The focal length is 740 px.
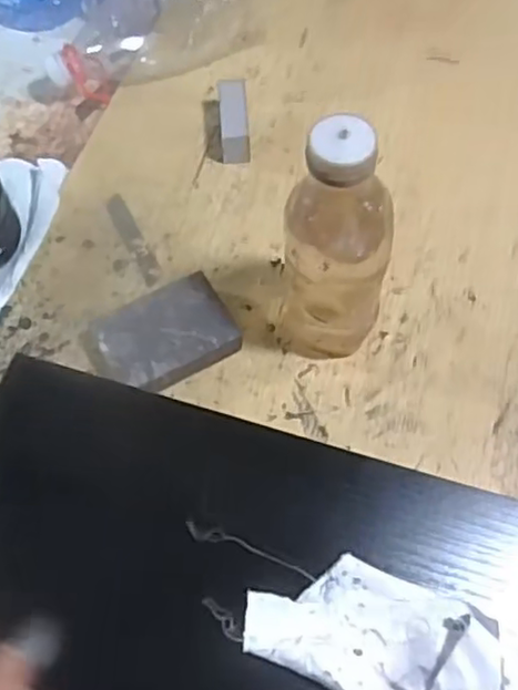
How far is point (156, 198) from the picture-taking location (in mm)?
662

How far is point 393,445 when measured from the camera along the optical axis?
21.81 inches

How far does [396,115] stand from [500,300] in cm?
22.1

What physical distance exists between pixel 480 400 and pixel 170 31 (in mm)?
470

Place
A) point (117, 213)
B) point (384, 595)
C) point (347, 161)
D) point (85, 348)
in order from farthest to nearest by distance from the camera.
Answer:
point (117, 213)
point (85, 348)
point (347, 161)
point (384, 595)

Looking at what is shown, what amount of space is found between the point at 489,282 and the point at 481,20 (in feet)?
1.09

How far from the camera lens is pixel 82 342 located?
1.952 ft

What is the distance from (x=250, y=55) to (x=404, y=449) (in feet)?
1.44

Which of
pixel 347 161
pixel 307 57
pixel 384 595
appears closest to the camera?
pixel 384 595

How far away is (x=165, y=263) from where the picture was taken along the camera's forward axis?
2.066 feet

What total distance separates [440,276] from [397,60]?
0.27 metres

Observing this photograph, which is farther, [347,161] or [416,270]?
[416,270]

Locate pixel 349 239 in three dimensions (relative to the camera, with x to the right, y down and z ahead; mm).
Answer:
(57, -66, 461)

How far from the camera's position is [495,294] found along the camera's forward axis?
0.62 meters

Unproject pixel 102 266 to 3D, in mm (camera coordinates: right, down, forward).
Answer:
(-133, -67, 630)

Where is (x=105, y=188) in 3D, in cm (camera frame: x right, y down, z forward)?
(-13.8, -14.1, 66.7)

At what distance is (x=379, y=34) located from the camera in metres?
0.77

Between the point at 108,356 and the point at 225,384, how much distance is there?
0.09 metres

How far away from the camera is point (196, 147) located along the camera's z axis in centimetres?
69.3

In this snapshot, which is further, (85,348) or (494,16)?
(494,16)

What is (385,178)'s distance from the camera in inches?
26.75

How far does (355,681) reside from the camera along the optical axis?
0.32m
